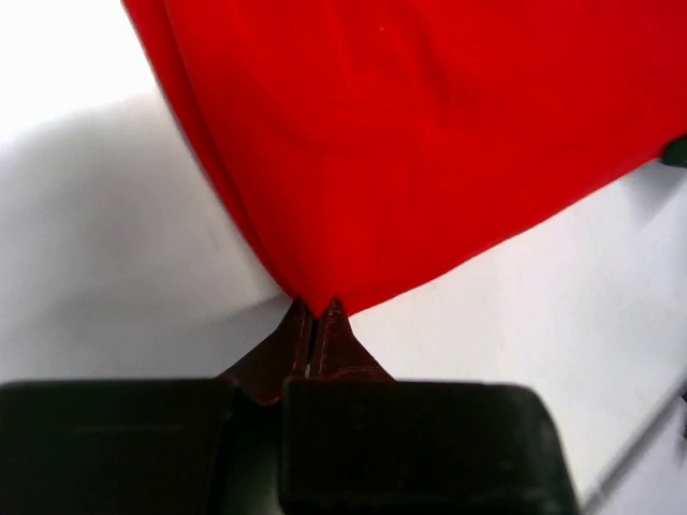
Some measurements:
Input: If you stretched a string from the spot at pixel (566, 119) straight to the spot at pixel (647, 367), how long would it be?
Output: about 25.9 cm
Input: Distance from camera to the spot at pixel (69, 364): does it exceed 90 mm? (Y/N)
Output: Y
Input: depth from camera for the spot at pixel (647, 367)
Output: about 34.1 cm
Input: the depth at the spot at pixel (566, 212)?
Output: about 22.6 cm
